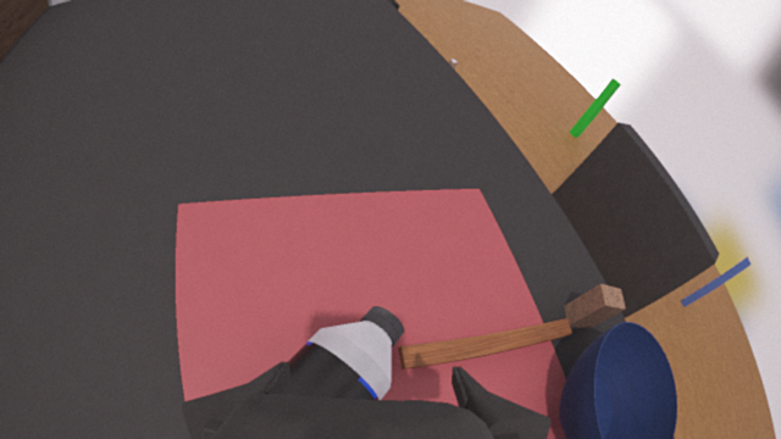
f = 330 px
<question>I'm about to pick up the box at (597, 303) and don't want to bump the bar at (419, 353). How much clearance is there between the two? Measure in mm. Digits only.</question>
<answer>5</answer>
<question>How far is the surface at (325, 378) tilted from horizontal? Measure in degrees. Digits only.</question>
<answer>11</answer>
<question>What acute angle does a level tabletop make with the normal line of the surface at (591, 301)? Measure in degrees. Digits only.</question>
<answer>0</answer>
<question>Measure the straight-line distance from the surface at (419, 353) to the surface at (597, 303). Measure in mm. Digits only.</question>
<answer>193</answer>
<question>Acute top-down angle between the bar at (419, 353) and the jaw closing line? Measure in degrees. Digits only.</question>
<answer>10</answer>
